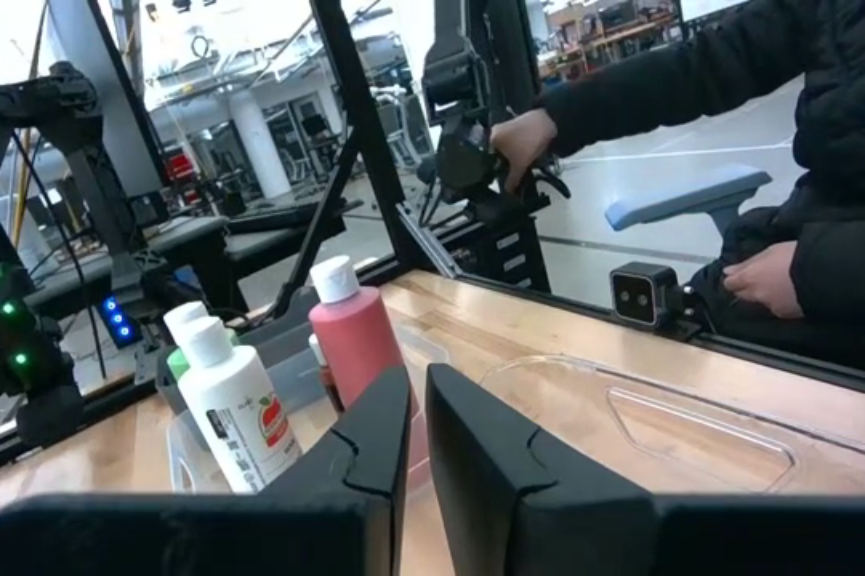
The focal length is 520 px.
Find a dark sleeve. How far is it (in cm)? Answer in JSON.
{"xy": [694, 79], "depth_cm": 50.8}
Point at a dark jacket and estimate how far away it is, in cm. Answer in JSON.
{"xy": [720, 61], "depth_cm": 49.5}
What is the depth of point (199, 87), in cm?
370.2
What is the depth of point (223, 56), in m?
3.695
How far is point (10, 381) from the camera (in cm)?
55.7
